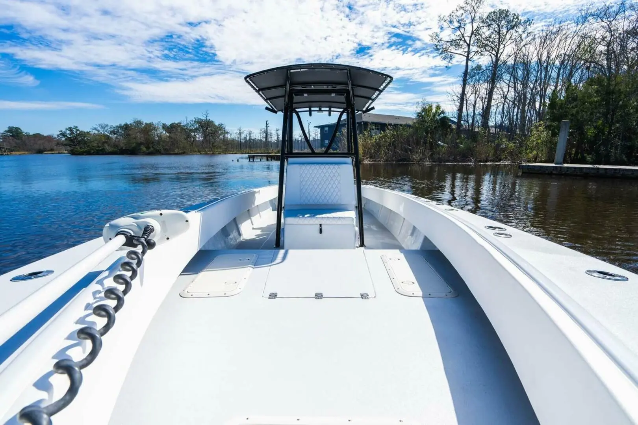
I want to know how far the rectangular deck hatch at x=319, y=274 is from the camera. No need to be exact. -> It's 3.0 m away.
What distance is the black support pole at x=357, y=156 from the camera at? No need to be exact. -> Roughly 4.3 m from the viewpoint.
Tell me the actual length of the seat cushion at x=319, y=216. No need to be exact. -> Roughly 0.8 m.
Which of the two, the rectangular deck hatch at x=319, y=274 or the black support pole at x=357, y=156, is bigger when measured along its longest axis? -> The black support pole.
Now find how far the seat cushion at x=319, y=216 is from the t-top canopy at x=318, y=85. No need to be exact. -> Around 1.7 m, point to point.
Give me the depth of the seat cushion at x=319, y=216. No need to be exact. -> The seat cushion at x=319, y=216 sits about 3.9 m away.
